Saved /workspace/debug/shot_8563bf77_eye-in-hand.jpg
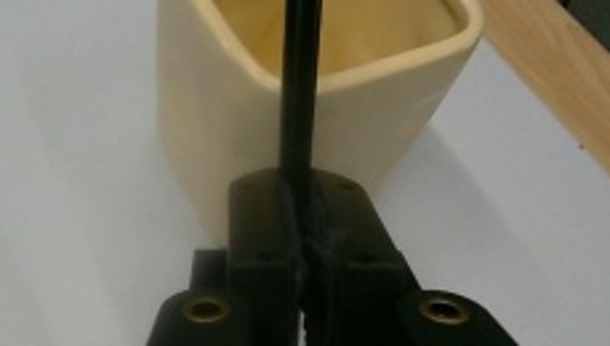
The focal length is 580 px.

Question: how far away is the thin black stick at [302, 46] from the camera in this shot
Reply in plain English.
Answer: The thin black stick at [302, 46] is at a depth of 9 cm.

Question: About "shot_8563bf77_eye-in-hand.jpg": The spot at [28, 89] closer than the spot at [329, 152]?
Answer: no

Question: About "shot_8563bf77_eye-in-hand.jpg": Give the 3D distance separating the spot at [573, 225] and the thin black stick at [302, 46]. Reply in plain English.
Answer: The Euclidean distance from the spot at [573, 225] to the thin black stick at [302, 46] measures 24 cm.

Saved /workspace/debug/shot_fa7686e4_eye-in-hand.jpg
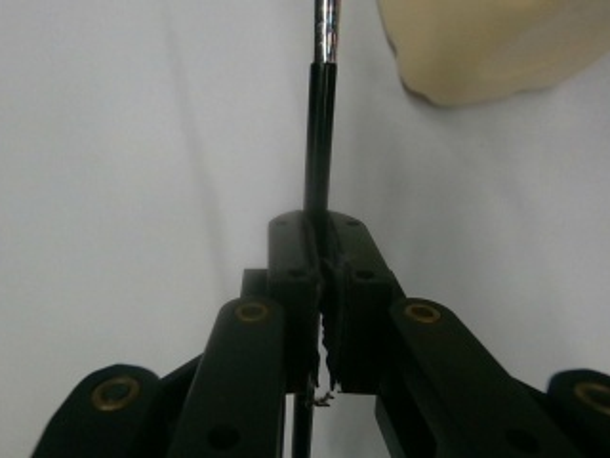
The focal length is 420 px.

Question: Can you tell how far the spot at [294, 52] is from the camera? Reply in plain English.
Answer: The spot at [294, 52] is at a depth of 18 cm.

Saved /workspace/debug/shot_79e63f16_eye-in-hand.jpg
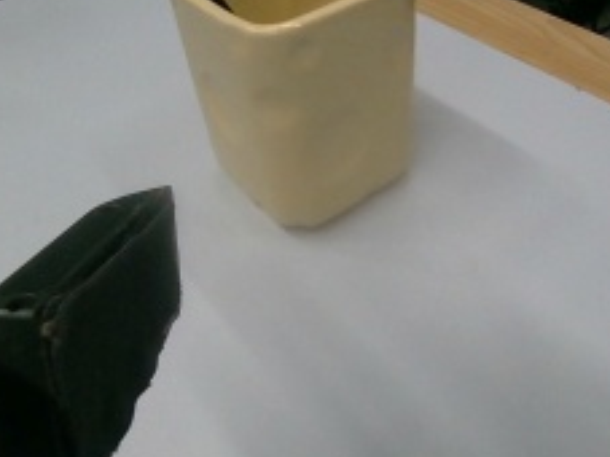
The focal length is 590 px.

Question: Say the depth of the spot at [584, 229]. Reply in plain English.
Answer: Relative to the camera, the spot at [584, 229] sits at a depth of 26 cm.

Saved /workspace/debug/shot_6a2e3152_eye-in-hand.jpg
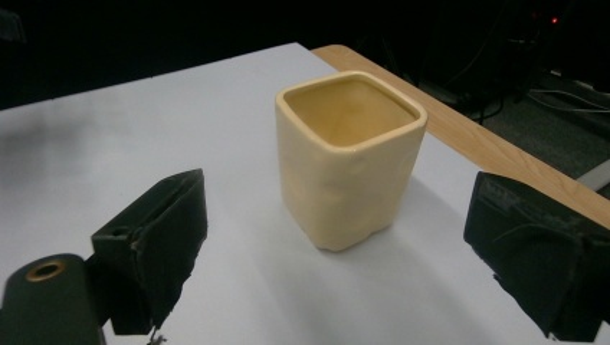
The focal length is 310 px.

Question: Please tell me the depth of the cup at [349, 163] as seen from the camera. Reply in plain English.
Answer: From where the picture was taken, the cup at [349, 163] is about 18 cm away.

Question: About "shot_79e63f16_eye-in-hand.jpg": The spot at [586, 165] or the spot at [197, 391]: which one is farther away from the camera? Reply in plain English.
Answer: Between the spot at [586, 165] and the spot at [197, 391], the more distant from the lens is the spot at [586, 165].

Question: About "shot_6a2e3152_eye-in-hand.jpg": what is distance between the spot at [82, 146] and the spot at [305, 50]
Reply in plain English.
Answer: The 3D distance between the spot at [82, 146] and the spot at [305, 50] comes to 35 cm.

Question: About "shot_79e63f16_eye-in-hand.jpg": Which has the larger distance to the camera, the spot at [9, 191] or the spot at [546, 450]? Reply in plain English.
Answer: Comparing the spot at [546, 450] and the spot at [9, 191], the more distant object is the spot at [9, 191].

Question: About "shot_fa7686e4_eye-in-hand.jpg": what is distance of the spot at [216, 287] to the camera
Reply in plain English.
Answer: From where the picture was taken, the spot at [216, 287] is about 17 cm away.

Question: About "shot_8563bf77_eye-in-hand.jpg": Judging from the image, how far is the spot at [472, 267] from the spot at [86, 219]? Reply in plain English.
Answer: The spot at [472, 267] and the spot at [86, 219] sit about 17 cm from each other.

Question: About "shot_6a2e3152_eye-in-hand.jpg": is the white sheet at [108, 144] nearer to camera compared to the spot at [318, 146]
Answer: no

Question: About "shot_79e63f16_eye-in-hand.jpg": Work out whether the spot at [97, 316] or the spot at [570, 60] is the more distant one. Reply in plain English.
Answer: Of the pair the spot at [97, 316] and the spot at [570, 60], the one farther out is the spot at [570, 60].

